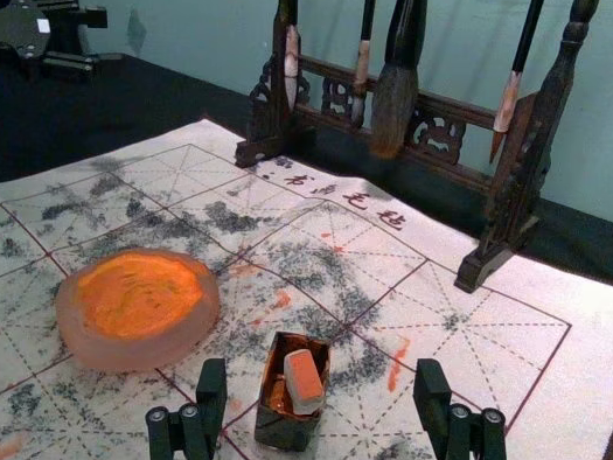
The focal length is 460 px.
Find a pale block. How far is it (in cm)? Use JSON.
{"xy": [311, 394], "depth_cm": 17.2}
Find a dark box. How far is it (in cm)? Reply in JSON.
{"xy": [284, 429], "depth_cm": 19.6}
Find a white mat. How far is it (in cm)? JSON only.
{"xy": [607, 297], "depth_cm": 30.1}
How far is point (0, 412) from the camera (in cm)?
22.5
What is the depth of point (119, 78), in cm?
70.0
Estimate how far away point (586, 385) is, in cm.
24.5
